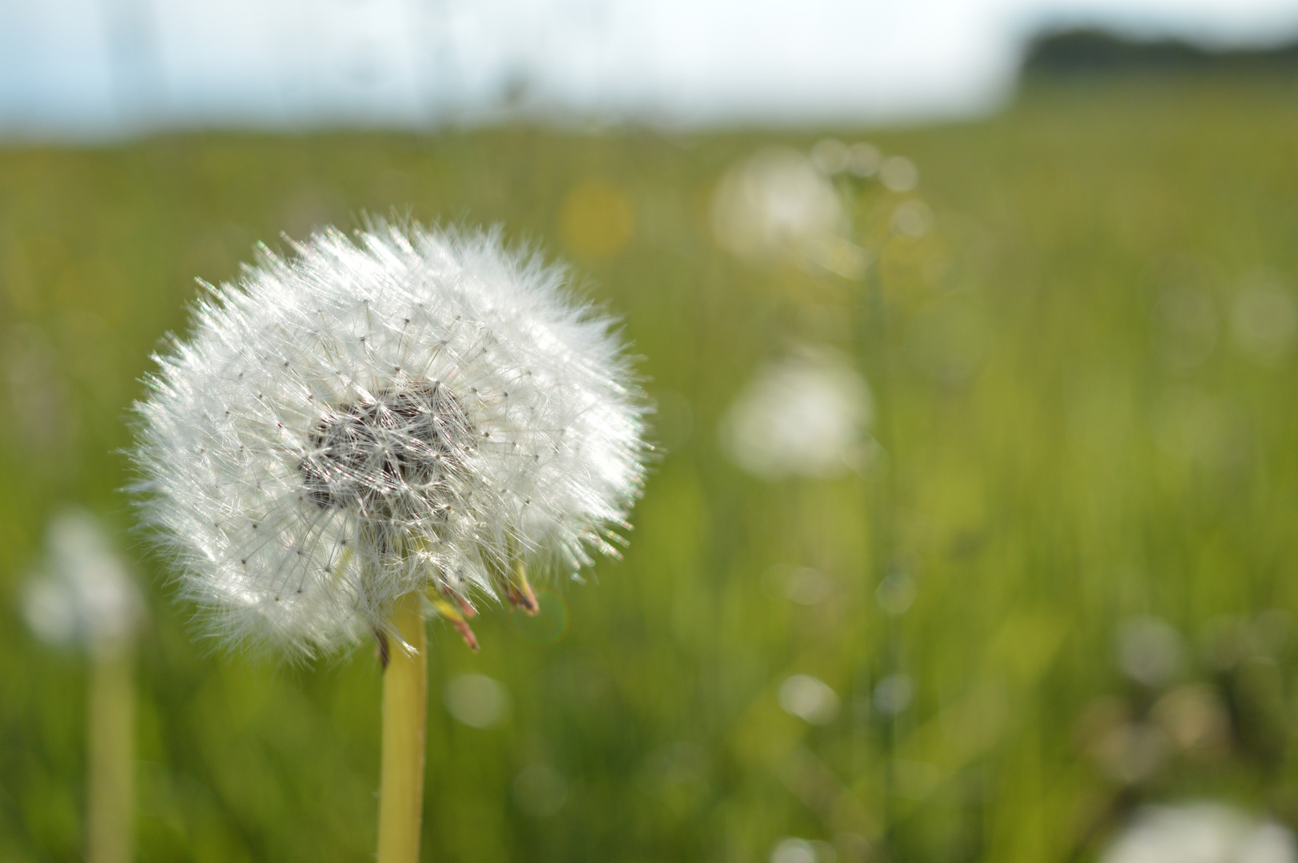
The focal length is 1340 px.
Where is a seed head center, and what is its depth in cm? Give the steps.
Pixel: (388, 451)
Edge pixels: (303, 480), (471, 424)
Size in pixels = √((471 - 303)² + (480 - 424)²) = 177 px
Actual size ≈ 1.6 cm
Distance = focal length × actual size / size in pixels = 1340 × 1.6 / 177 = 12.1 cm
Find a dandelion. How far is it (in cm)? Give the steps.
Pixel: (784, 214)
Edge pixels: (721, 182), (865, 257)
Size in pixels = √((865 - 721)² + (257 - 182)²) = 162 px
Actual size ≈ 3.9 cm
Distance = focal length × actual size / size in pixels = 1340 × 3.9 / 162 = 32.3 cm
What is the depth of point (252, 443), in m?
0.123
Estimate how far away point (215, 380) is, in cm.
12.4
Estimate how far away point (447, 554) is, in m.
0.119
